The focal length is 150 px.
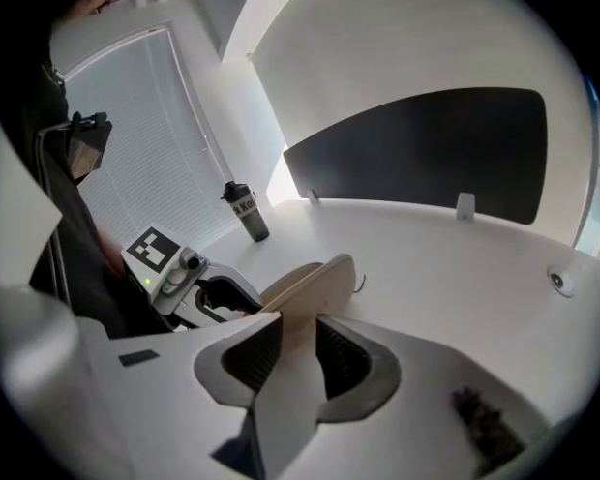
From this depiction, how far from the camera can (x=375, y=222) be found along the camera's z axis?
335mm

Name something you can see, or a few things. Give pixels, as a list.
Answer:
- lid (322, 279)

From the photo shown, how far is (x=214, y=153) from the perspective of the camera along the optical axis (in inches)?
25.96

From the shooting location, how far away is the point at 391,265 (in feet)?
0.715

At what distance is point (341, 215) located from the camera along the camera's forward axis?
43.2 cm

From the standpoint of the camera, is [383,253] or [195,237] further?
[195,237]

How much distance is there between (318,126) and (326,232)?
51.7 cm

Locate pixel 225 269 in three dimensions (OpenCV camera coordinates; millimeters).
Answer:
(-114, 46, 208)

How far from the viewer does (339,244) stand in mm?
321

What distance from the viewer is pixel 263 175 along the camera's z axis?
83.1cm

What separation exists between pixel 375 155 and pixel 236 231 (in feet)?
2.290

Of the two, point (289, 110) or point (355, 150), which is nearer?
point (355, 150)

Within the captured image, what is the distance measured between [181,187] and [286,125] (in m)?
0.669

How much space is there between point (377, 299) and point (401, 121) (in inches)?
13.95

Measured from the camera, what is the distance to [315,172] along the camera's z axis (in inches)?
20.70

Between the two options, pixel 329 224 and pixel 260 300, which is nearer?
pixel 260 300

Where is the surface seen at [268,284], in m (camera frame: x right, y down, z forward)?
(-0.067, 0.094, 0.298)

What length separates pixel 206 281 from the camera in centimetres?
18.0
